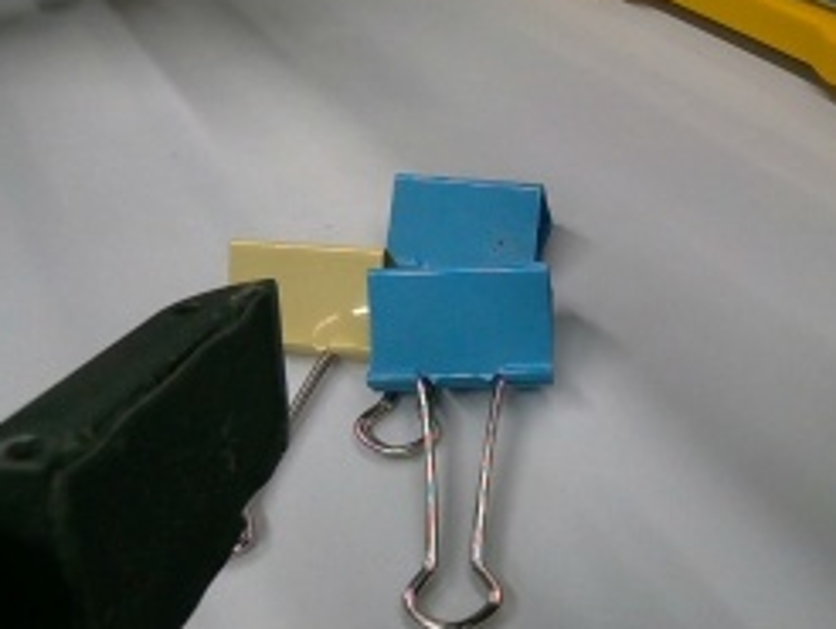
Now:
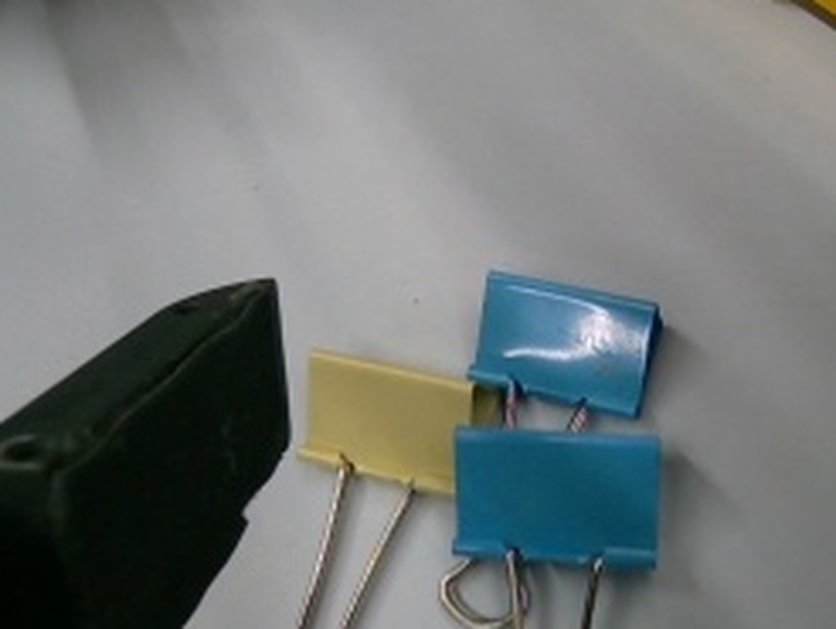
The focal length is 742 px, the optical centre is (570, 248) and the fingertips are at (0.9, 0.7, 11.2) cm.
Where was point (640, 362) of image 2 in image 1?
[533, 231]
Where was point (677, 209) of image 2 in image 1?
[562, 143]
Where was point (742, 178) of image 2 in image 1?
[616, 120]
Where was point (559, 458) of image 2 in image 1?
[462, 287]
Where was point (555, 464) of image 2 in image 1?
[459, 293]
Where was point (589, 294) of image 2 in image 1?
[484, 182]
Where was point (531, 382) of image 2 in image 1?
[438, 259]
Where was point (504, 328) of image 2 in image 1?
[412, 213]
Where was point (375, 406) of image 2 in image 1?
[293, 281]
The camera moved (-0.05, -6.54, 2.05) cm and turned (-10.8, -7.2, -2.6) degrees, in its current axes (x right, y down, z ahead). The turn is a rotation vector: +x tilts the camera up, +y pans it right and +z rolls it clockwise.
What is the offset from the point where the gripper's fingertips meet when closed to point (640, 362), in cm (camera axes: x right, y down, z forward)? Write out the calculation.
Match in image 1: (533, 231)
Lens distortion: small
With the camera's turn undone = (533, 231) rotated by (10.8, 7.2, 2.6) degrees = (631, 89)
Shift in y = 89 − 362 = -273 px
Pixels from centre = 89 − 248 = -159 px
Depth = (focal length × move down − pixels from centre × move ahead) ÷ shift = (742 × (-6.54) − (-159) × 2.05) ÷ (-273) = (-4852.68 − (-325.95)) ÷ (-273) = -4526.73 ÷ (-273) = 16.6 cm
Right of the camera = (x − centre x) × depth ÷ focal length = (640 − 570) × 16.6 ÷ 742 = 1.6 cm
Down from the camera = (y − centre y) × depth ÷ focal length = (362 − 248) × 16.6 ÷ 742 = 2.6 cm
Offset = (right, down, depth) − fingertips = (1.6, 2.6, 16.6) − (0.9, 0.7, 11.2) = (0.7, 1.9, 5.4) cm
Between the fingers? no
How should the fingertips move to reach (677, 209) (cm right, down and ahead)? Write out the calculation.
Match in image 1: (562, 143)
Lens distortion: small
With the camera's turn undone = (562, 143) rotated by (10.8, 7.2, 2.6) degrees = (666, -5)
Shift in y = -5 − 209 = -214 px
Pixels from centre = -5 − 248 = -253 px
Depth = (focal length × move down − pixels from centre × move ahead) ÷ shift = (742 × (-6.54) − (-253) × 2.05) ÷ (-214) = (-4852.68 − (-518.65)) ÷ (-214) = -4334.03 ÷ (-214) = 20.3 cm
Right of the camera = (x − centre x) × depth ÷ focal length = (677 − 570) × 20.3 ÷ 742 = 2.9 cm
Down from the camera = (y − centre y) × depth ÷ focal length = (209 − 248) × 20.3 ÷ 742 = -1.1 cm
Offset = (right, down, depth) − fingertips = (2.9, -1.1, 20.3) − (0.9, 0.7, 11.2) = (2.0, -1.8, 9.1) cm
Between the fingers? no
